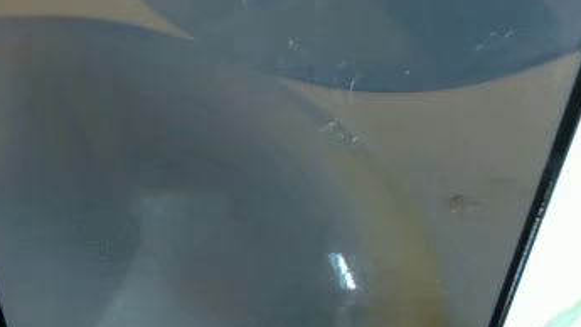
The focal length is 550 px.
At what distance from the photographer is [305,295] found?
0.074 metres

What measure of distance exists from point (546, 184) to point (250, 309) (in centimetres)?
4.0

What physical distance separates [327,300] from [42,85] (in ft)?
0.147

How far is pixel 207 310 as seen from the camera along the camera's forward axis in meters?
0.074

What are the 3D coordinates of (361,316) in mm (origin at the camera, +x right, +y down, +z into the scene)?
(10, 21, 75)

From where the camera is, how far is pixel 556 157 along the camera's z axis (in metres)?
0.065

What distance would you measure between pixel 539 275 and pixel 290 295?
1256 millimetres

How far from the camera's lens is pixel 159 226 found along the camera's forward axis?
0.068m

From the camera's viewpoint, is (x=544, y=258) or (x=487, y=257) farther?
(x=544, y=258)

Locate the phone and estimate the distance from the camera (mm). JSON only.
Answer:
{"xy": [248, 179], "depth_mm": 65}

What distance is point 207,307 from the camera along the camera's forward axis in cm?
7.4

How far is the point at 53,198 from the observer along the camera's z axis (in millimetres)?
66

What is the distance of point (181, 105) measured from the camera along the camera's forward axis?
0.061 metres

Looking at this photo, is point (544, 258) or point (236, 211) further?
point (544, 258)

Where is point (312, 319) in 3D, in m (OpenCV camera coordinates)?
(0.003, 0.022, 0.075)

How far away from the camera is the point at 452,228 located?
0.069 metres
